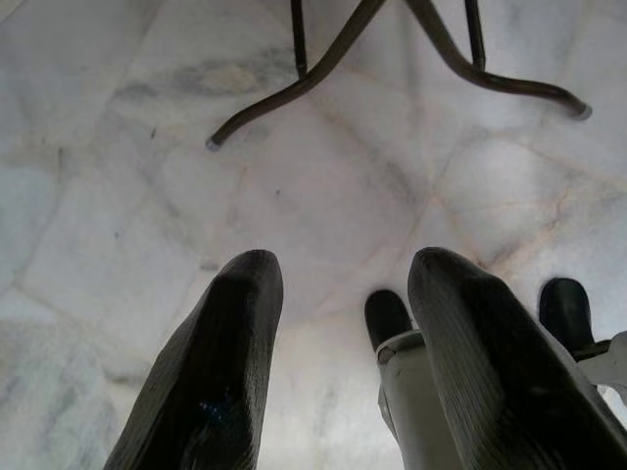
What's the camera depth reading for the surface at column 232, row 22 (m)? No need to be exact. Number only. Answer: 0.78
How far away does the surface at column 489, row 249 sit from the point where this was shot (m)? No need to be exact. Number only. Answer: 0.66
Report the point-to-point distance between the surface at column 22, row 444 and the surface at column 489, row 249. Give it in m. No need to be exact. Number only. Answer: 0.89
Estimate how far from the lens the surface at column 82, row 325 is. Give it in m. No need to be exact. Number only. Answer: 0.74
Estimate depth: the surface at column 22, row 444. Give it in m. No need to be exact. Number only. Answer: 0.73
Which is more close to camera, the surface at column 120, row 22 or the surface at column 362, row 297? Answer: surface at column 362, row 297
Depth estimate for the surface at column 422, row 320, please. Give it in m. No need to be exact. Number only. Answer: 0.09
